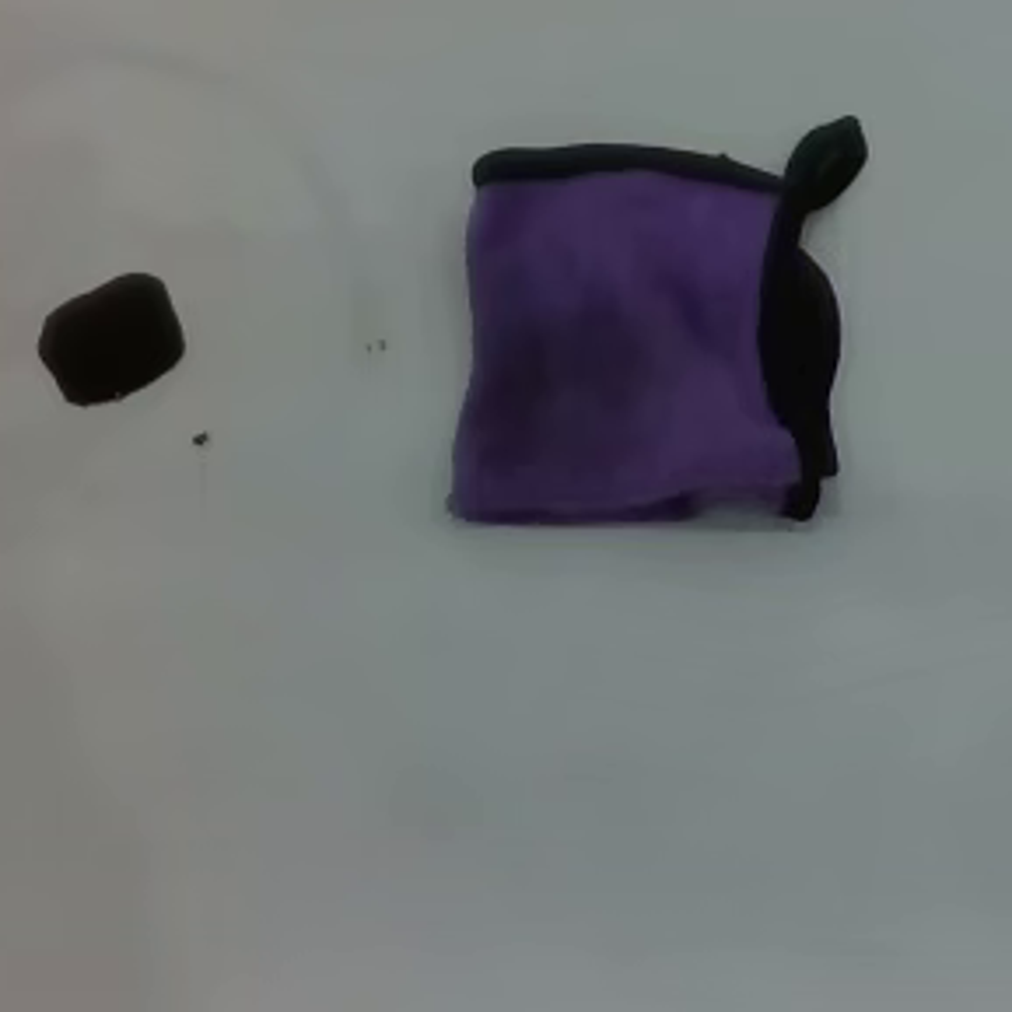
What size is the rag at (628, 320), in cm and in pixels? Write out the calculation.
Physical size ≈ 10.3 cm
Edge pixels: (470, 320), (838, 320)
Size in pixels = 838 - 470 = 368 px
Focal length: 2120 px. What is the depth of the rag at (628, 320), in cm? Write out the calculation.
Depth = focal length × physical size / size in pixels = 2120 × 10.3 / 368 = 59.3 cm
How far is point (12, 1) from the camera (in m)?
0.673
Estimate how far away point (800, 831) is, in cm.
51.8
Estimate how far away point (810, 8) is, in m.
0.667
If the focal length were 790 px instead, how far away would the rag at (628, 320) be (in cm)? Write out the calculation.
Depth = focal length × physical size / size in pixels = 790 × 10.3 / 368 = 22.1 cm
